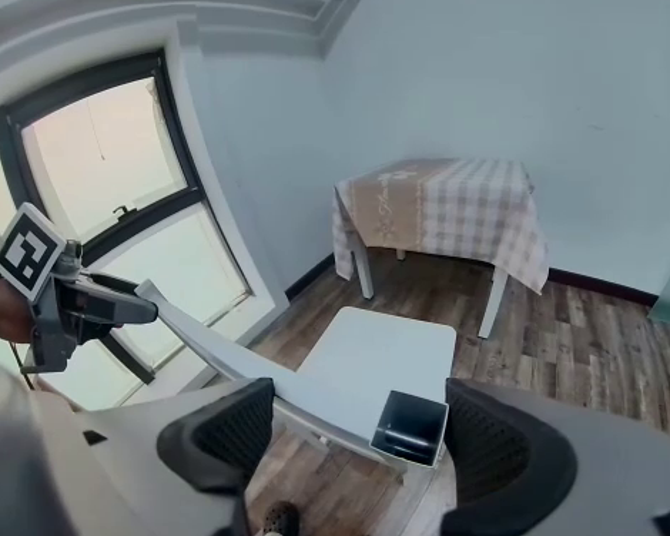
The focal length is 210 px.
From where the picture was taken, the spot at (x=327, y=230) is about 167.9 cm away.
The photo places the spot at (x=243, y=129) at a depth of 101.6 cm.
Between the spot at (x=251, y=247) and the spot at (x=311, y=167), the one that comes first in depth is the spot at (x=251, y=247).
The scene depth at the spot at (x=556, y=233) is 87.9 cm.
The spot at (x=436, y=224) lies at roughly 75.3 cm from the camera.
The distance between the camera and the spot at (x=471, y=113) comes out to 90.9 cm.
